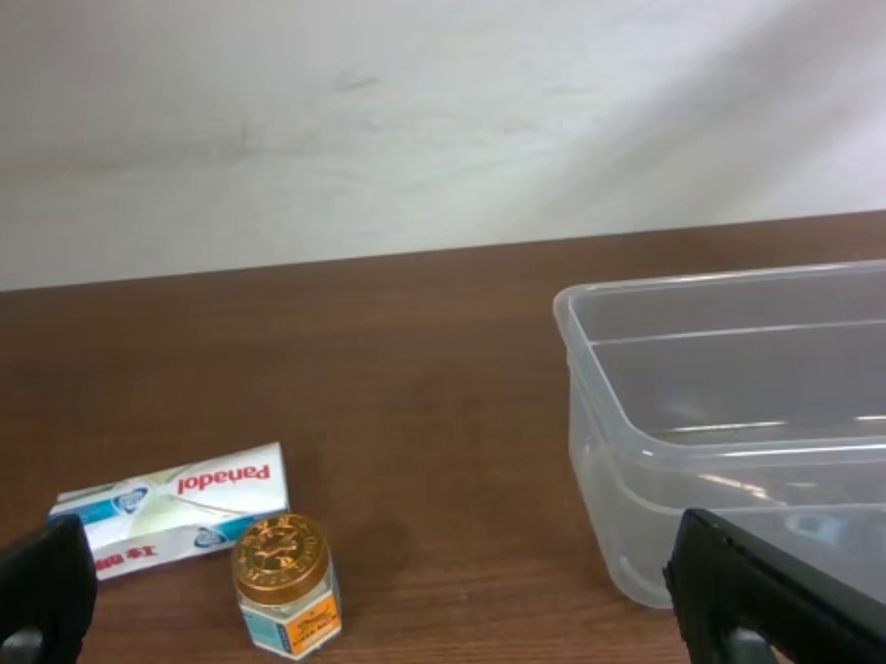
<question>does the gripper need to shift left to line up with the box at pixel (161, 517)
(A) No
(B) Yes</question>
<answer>B</answer>
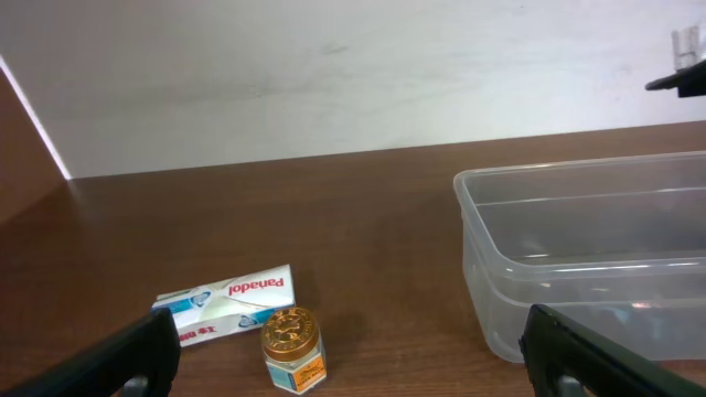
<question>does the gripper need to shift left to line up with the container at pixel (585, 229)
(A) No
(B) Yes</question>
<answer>A</answer>
